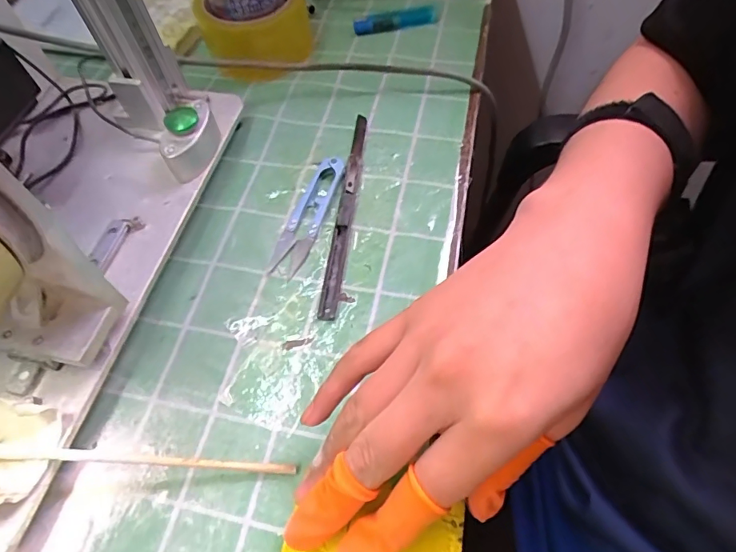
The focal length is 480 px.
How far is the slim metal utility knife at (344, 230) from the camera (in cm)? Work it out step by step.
Opposite edges: (364, 117), (326, 320)
True span parallel to the image plane ≈ 14.8 cm
Span in pixels = √((364 − 326)² + (320 − 117)²) = 207 px
Depth = focal length × true span ÷ span in pixels = 480 × 14.8 ÷ 207 = 34.3 cm
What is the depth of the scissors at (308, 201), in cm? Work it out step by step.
Opposite edges: (330, 157), (273, 271)
True span parallel to the image plane ≈ 9.1 cm
Span in pixels = √((330 − 273)² + (271 − 157)²) = 127 px
Depth = focal length × true span ÷ span in pixels = 480 × 9.1 ÷ 127 = 34.4 cm
